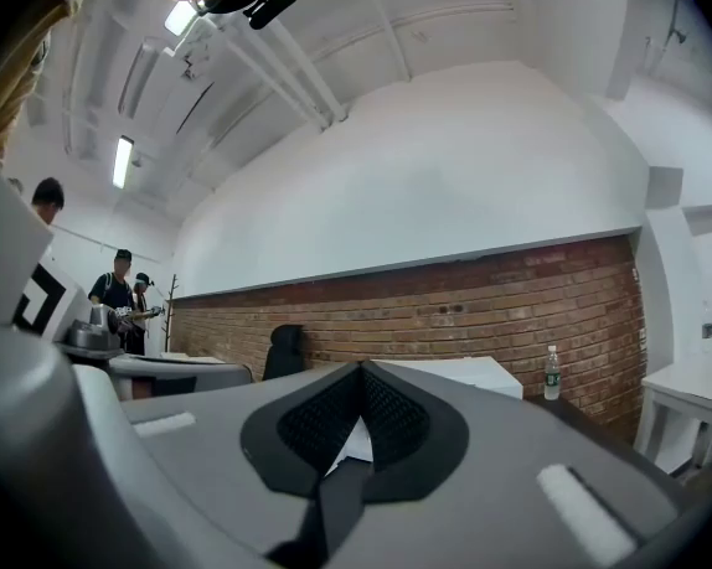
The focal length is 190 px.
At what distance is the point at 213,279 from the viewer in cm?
169.5

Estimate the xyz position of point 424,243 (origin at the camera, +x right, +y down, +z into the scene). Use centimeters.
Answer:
(31.0, -18.3, 79.8)

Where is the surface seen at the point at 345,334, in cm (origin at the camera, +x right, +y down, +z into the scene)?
(-6.1, 28.2, 105.2)

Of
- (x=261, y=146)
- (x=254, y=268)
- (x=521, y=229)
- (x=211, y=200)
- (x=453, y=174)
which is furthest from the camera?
(x=211, y=200)

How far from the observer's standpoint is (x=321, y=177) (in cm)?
119.7

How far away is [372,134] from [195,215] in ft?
11.07

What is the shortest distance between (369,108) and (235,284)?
1847 millimetres

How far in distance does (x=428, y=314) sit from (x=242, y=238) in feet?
5.37

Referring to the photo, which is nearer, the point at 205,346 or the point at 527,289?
the point at 527,289

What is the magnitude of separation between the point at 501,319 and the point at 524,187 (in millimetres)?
618

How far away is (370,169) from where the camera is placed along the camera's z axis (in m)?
1.01

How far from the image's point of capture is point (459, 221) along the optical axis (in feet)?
2.42

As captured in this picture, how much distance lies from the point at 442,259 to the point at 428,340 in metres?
0.39

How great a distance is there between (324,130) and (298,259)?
120.3 cm

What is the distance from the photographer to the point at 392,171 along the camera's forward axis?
0.94m

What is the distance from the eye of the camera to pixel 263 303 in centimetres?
143.0

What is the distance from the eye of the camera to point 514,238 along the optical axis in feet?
2.03

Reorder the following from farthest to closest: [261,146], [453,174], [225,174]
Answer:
[225,174] → [261,146] → [453,174]

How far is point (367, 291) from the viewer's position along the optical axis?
1.03 metres

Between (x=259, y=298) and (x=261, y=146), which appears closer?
(x=259, y=298)

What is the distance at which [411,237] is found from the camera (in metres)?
0.83

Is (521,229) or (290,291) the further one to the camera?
(290,291)

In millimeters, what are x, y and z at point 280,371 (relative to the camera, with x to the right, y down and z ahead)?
(-458, 532, 1061)
